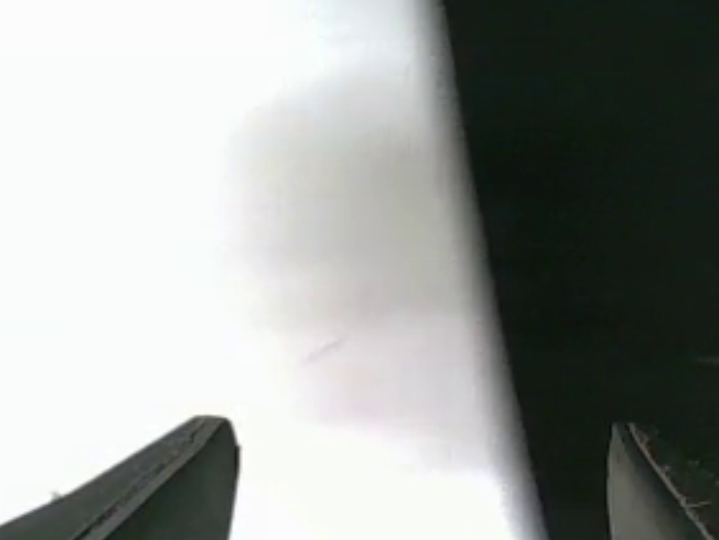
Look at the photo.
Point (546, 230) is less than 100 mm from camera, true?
no
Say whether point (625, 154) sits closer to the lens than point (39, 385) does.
yes
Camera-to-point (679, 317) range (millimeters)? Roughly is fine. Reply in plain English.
Roughly 226 mm.
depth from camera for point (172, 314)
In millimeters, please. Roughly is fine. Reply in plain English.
249 mm or so.
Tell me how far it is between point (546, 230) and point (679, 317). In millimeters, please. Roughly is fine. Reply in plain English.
Close to 40 mm.
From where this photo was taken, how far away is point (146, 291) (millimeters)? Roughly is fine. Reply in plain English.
Depth: 246 mm.
